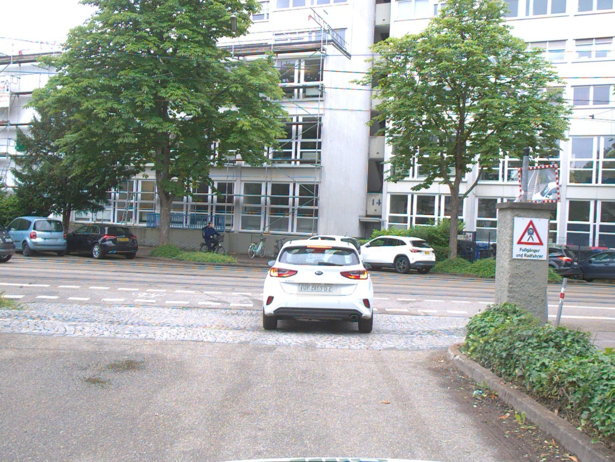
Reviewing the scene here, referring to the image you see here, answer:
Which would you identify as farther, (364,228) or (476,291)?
(364,228)

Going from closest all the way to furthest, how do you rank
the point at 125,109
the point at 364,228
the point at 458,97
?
the point at 125,109 → the point at 458,97 → the point at 364,228

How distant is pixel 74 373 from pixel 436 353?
438cm

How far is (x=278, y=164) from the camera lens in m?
37.0

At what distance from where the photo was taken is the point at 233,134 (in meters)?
26.5

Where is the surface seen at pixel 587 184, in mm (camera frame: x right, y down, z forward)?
(17227, -2697, 38162)

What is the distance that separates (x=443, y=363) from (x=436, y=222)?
3351cm

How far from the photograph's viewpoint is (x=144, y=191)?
44034mm

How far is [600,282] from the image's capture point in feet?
87.7

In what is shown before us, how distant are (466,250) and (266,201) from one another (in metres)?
11.8

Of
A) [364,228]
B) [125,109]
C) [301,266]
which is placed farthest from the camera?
[364,228]

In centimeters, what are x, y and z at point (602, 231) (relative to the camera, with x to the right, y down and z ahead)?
(1796, 6, 3787)

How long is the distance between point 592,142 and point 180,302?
32362 millimetres

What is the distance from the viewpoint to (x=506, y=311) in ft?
25.4

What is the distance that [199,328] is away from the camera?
32.4 ft

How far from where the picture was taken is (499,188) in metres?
40.1

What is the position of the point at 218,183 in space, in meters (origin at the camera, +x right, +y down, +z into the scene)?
(-5.49, -2.82, 38.33)

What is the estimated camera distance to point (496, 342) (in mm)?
6522

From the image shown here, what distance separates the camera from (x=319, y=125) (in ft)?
114

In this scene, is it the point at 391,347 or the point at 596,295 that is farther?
the point at 596,295

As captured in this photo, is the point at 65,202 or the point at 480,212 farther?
the point at 480,212

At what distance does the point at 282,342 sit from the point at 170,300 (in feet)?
19.5

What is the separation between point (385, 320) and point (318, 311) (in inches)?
129
